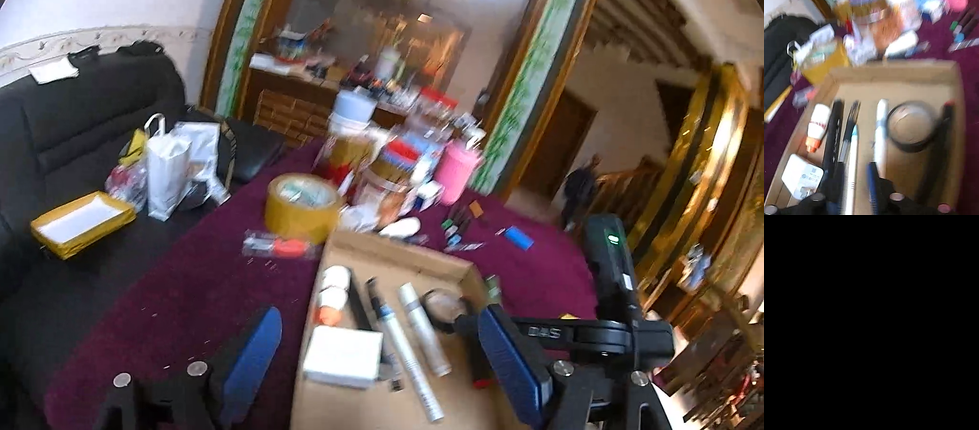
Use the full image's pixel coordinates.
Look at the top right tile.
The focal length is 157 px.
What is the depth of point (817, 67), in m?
0.27
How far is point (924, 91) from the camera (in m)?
0.19
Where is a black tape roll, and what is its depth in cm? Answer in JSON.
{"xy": [910, 125], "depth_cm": 17.3}
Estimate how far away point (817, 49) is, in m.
0.32
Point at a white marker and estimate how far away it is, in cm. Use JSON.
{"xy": [880, 125], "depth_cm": 18.6}
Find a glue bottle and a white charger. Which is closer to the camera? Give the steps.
Glue bottle: at (817, 127), depth ≈ 22.2 cm
White charger: at (802, 179), depth ≈ 17.2 cm
Comparison: 17.2 < 22.2
Answer: white charger
